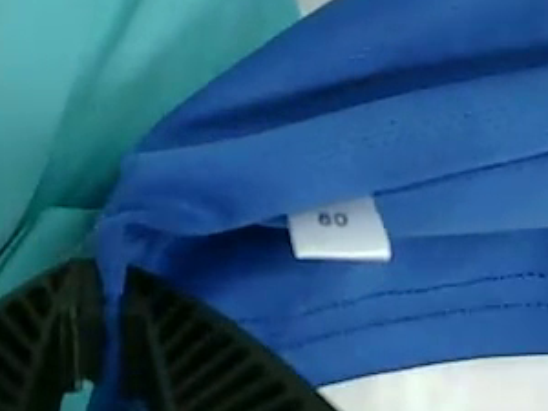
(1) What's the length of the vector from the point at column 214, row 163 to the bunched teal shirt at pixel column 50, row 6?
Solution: 1.5 inches.
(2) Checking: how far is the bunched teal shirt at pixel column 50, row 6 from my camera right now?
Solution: 5.3 inches.
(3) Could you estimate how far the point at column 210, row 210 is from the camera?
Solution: 5.3 inches.
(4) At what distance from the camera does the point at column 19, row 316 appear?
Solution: 4.5 inches.
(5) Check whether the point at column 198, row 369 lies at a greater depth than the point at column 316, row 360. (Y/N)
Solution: N.
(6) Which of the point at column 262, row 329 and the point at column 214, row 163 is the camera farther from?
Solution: The point at column 262, row 329.
